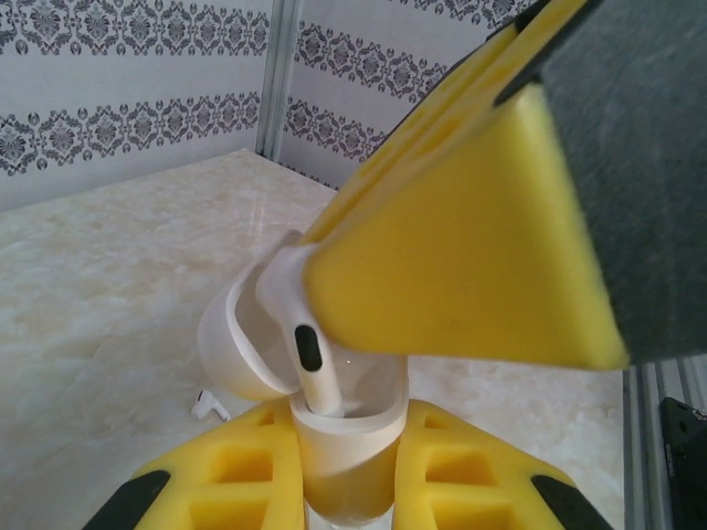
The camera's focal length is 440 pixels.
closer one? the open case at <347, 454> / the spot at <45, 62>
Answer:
The open case at <347, 454>.
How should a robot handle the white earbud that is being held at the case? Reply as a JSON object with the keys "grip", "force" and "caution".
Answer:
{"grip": "hold it by the head with the stem pointing down into the case", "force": "light", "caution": "line the stem up with its slot before lowering it, and avoid knocking the open lid"}
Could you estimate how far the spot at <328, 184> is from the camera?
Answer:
Around 86.9 centimeters.
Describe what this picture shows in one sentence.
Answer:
Yellow and black grippers hold an open white earbud case and place a white earbud into it above a cream marbled surface, with another earbud lying nearby and patterned walls behind.
